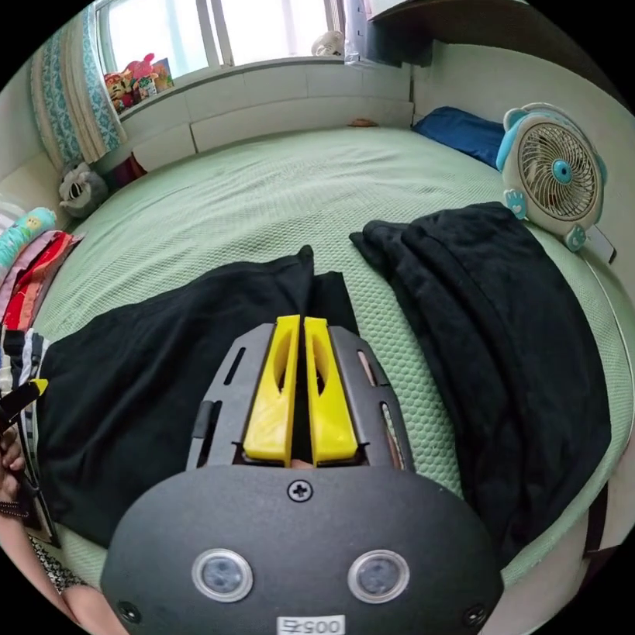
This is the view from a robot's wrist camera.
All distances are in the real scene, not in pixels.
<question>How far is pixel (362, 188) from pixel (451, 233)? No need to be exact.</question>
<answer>266 millimeters</answer>
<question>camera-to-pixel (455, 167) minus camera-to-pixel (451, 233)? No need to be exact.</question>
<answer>322 millimeters</answer>
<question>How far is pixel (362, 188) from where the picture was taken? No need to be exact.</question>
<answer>415 millimeters</answer>
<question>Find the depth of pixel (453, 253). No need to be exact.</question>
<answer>189 millimeters</answer>
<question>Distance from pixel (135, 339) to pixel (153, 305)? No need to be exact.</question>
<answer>66 millimeters</answer>
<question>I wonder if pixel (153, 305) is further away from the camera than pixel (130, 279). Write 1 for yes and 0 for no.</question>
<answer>0</answer>
